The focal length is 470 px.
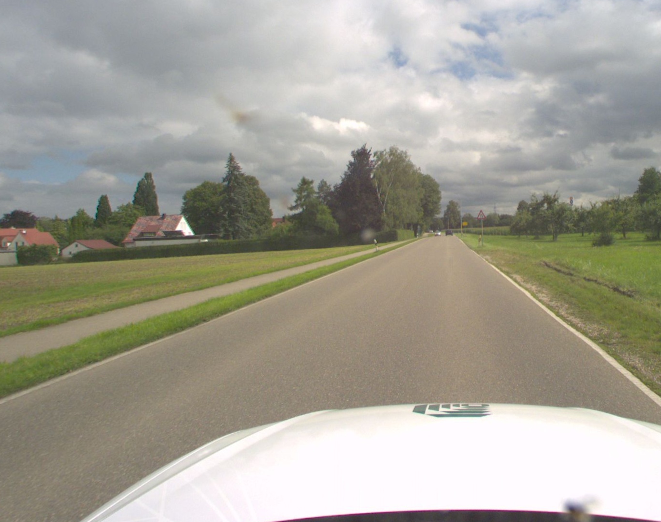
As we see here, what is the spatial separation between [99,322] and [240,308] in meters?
4.81

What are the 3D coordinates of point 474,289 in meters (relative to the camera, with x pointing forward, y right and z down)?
(11.12, 3.60, 0.73)

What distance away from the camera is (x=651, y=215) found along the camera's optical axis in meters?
45.2

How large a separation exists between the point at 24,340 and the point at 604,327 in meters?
12.0

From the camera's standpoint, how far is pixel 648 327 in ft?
20.0

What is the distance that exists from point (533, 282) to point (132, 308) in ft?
39.9

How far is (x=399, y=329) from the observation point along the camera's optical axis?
23.8 ft

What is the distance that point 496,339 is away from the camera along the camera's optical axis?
6.02 m

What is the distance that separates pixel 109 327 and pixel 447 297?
798cm

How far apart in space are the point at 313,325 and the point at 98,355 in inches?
112

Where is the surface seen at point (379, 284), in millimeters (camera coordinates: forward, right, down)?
(13545, 1517, 651)

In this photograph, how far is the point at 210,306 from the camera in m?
12.4

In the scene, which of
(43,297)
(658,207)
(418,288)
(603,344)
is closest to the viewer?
(603,344)

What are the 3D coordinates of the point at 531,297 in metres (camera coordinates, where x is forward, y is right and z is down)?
(9.55, 4.41, 0.83)

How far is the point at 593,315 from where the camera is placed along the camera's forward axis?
7325 mm

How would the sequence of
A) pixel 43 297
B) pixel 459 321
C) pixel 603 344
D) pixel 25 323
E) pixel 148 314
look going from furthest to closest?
1. pixel 43 297
2. pixel 25 323
3. pixel 148 314
4. pixel 459 321
5. pixel 603 344

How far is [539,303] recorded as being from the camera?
8.81 meters

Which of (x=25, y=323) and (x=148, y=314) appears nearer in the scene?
(x=148, y=314)

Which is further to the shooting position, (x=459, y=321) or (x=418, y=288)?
(x=418, y=288)

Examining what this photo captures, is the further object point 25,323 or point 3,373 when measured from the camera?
point 25,323

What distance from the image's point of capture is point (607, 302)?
8.27 m

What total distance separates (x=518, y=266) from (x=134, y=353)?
14.5m

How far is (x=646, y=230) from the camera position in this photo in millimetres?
52804
